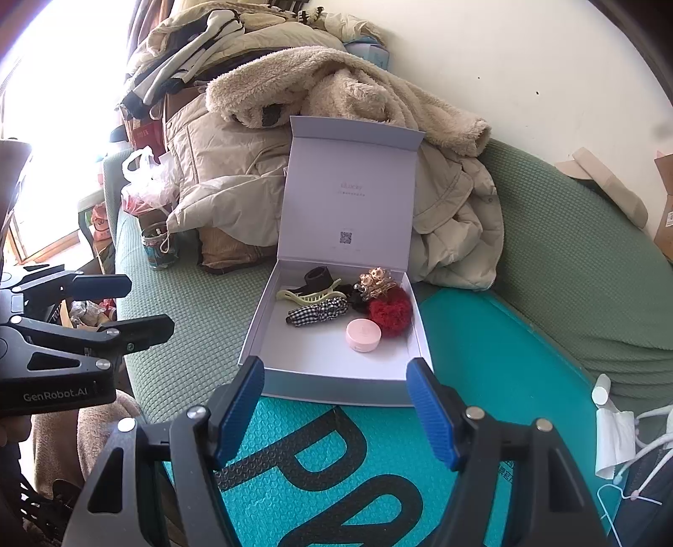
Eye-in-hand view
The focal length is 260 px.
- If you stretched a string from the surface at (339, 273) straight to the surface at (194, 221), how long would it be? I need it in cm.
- Looks like 26.9 centimetres.
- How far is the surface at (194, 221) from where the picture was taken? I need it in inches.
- 15.2 inches, roughly.
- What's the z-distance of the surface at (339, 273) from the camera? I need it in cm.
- Depth: 44.4 centimetres.
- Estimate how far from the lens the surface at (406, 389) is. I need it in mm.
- The camera is 265 millimetres from the surface at (406, 389).
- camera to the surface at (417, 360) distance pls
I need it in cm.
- Estimated at 11.0 centimetres.
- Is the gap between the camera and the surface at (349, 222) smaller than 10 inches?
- no
